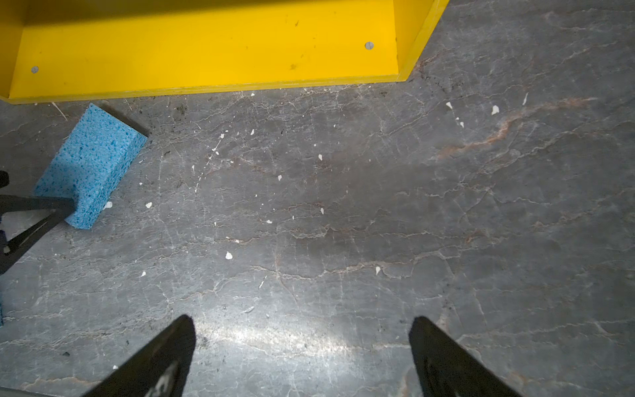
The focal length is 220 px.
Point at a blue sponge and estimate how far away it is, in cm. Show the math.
Position in the image: (89, 166)
Edges: (60, 149), (116, 186)
Size in pixels = √((116 − 60)² + (186 − 149)²) = 67 px
Actual size ≈ 7.5 cm
Depth = focal length × actual size ÷ size in pixels = 220 × 7.5 ÷ 67 = 24.6 cm
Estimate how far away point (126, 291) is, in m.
0.245
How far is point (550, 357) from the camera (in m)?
0.204
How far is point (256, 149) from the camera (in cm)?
25.7
